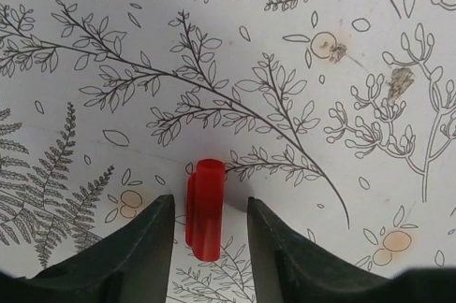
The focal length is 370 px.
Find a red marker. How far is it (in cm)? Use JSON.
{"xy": [207, 181], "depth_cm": 13.7}
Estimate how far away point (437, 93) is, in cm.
13.4
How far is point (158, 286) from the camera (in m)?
0.114
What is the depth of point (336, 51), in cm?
12.8
